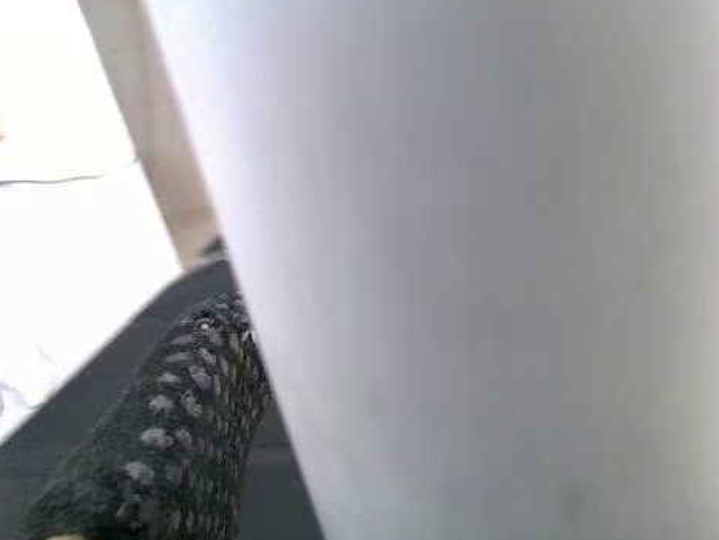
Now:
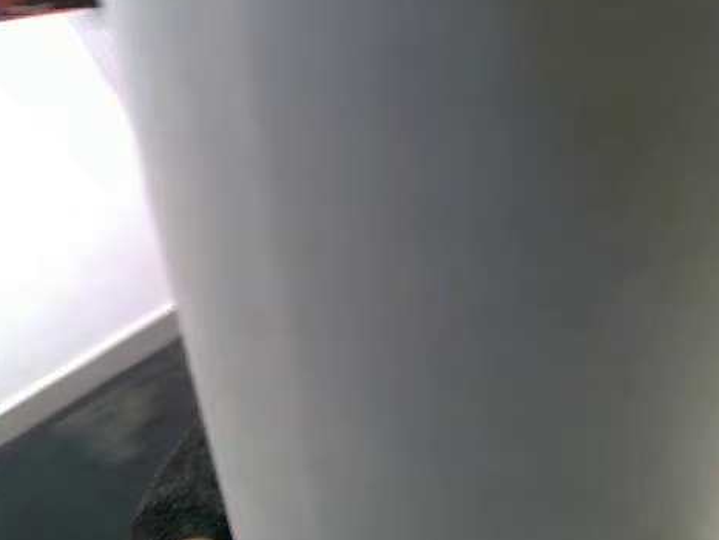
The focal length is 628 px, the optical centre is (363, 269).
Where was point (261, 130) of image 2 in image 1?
out of view
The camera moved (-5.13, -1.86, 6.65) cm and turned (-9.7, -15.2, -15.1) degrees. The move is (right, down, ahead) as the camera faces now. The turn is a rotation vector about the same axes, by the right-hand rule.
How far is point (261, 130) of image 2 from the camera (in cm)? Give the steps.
Same point in image 1: out of view, so can't triangulate
Depth ≈ 4.3 cm
